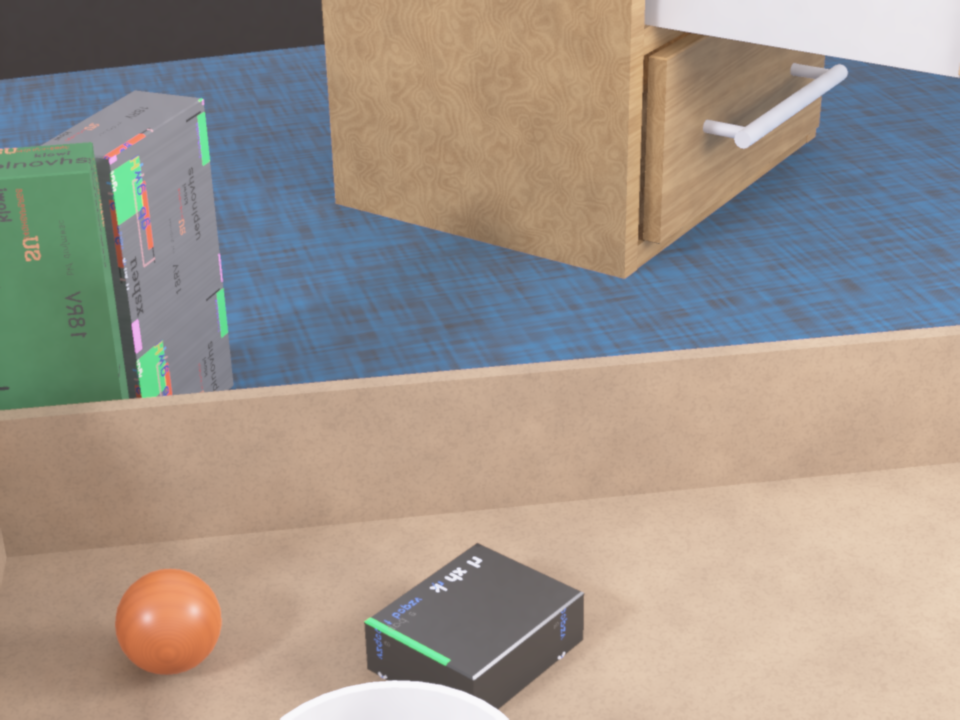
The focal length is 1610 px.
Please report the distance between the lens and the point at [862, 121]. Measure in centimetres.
122.6cm
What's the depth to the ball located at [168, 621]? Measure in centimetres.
63.8cm
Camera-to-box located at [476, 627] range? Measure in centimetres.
64.4cm
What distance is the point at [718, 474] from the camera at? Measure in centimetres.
77.5cm
